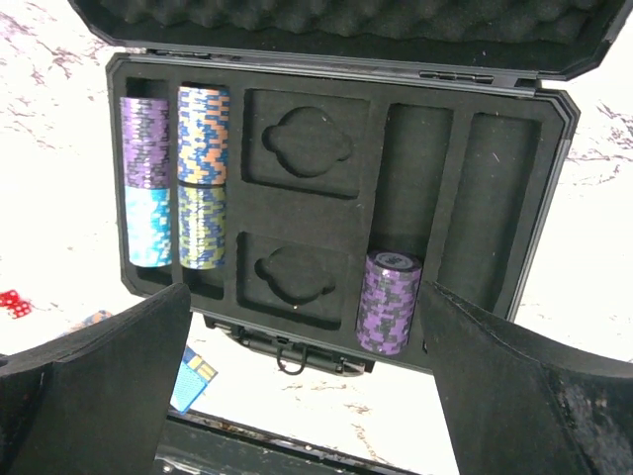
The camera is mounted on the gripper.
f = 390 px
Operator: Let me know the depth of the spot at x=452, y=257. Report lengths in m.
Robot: Estimated at 0.285 m.
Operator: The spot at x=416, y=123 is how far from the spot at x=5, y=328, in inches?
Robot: I'd say 23.3 in.
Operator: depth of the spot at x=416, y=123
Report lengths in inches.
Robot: Approximately 10.4 in.
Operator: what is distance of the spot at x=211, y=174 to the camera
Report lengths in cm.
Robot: 28.6 cm, roughly.
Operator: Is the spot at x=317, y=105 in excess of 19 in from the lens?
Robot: Nope.
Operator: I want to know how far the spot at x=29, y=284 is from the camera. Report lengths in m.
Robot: Close to 0.480 m.
